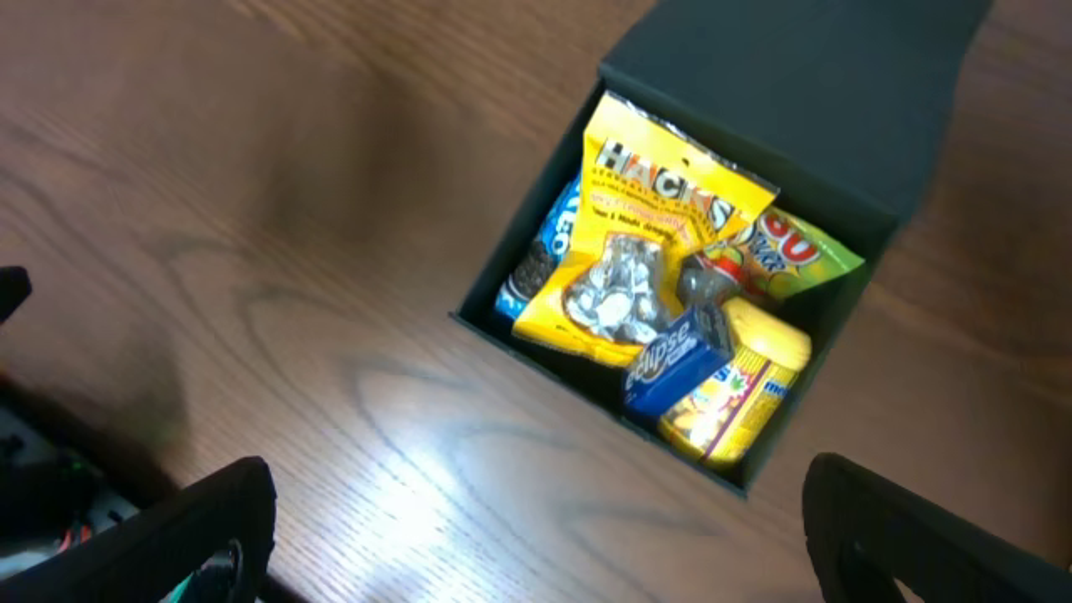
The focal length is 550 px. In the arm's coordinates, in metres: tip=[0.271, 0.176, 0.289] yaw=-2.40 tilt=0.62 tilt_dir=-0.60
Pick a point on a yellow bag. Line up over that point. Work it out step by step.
Yellow bag: at (667, 198)
Where the gripper would land: (599, 421)
Offset right in the picture ≈ 0.045 m
Offset up in the picture ≈ 0.132 m
Picture right, in the arm's axes = (cos(yaw), sin(yaw)) = (cos(-2.40), sin(-2.40)) = (-0.737, -0.675)
Picture up, in the arm's axes = (-sin(yaw), cos(yaw)) = (0.675, -0.737)
Move = offset right · picture right + offset up · picture up = 0.045 · (-0.737, -0.675) + 0.132 · (0.675, -0.737) = (0.056, -0.128) m
New position = tip + move = (0.271, 0.176) + (0.056, -0.128) = (0.327, 0.048) m
Length of the move = √(0.056² + (-0.128)²) = 0.140 m
Lined up before moving (within 0.02 m)? 0.140 ≥ 0.02, so no
